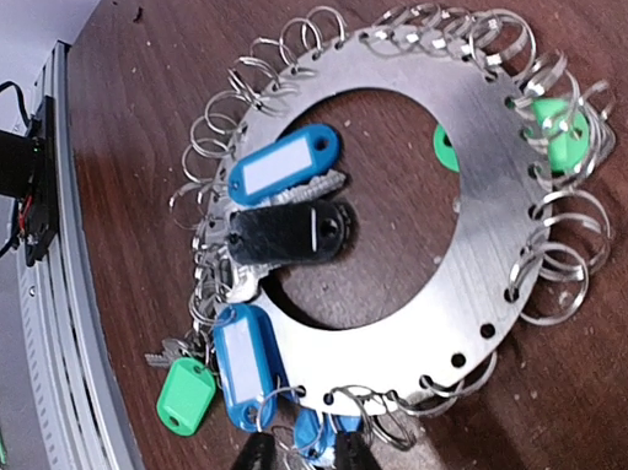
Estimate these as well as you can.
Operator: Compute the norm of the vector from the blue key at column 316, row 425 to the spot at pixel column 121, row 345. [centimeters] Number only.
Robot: 14.4
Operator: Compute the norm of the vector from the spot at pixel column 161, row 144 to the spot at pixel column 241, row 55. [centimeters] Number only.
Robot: 7.0
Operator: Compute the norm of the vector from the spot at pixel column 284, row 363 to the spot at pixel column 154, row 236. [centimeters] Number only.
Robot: 11.4
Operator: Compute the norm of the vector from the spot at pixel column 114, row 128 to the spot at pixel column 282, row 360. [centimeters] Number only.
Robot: 21.9
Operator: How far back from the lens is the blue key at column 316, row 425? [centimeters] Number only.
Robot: 13.1
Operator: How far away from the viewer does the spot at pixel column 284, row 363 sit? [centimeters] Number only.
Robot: 14.0
